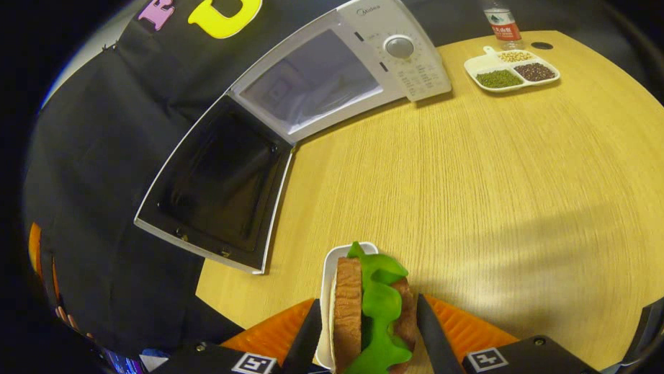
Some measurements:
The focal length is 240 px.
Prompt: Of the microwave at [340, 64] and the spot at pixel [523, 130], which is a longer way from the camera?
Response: The more distant is the microwave at [340, 64].

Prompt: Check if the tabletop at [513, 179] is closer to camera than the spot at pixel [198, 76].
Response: yes

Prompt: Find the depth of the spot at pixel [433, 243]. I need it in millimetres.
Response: Maybe 221 millimetres.

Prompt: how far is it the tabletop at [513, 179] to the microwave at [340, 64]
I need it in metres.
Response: Around 0.354 metres, point to point.

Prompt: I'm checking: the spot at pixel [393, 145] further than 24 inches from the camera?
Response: no

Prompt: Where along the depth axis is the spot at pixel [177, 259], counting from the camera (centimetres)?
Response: 90.0 centimetres, roughly.

